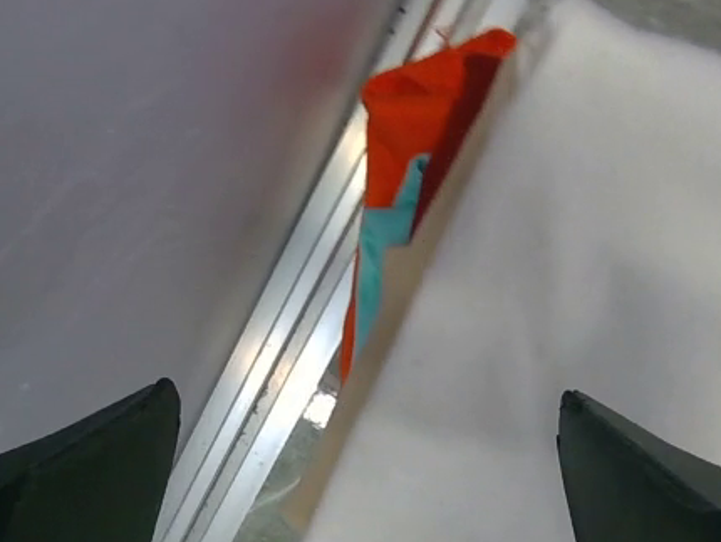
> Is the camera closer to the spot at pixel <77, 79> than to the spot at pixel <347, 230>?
yep
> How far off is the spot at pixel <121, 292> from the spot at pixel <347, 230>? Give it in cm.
13.7 cm
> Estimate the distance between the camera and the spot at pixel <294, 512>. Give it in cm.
21.3 cm
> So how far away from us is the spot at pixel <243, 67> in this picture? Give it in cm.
19.5 cm
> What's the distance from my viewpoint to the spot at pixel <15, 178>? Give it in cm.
13.2 cm
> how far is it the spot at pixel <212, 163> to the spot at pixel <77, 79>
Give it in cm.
7.5 cm
